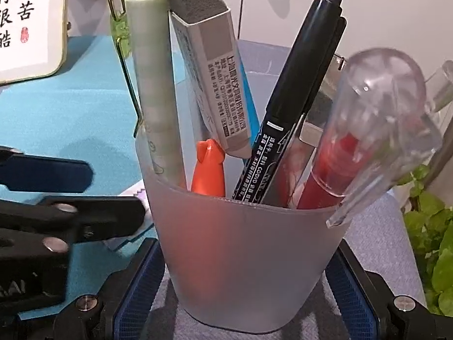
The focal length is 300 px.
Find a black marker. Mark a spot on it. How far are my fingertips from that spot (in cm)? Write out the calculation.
Where the fingertips would meet: at (247, 248), depth ≈ 12.9 cm
Black marker: at (295, 93), depth ≈ 9.5 cm
Forward = object depth - fingertip depth = 9.5 - 12.9 = -3.4 cm
Right of the fingertips ≈ 1.5 cm
Down from the fingertips ≈ -6.0 cm
Straight-line distance = sqrt(forward^2 + right^2 + down^2) = sqrt((-3.4)^2 + 1.5^2 + (-6.0)^2) = 7.1 cm
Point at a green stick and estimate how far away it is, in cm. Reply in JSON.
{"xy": [154, 75], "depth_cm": 7.0}
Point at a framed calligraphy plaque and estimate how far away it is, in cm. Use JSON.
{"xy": [12, 0], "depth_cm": 25.3}
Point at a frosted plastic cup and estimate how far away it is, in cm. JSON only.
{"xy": [248, 286], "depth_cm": 9.7}
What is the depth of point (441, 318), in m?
0.067
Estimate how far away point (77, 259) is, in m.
0.144
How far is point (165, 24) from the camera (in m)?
0.064
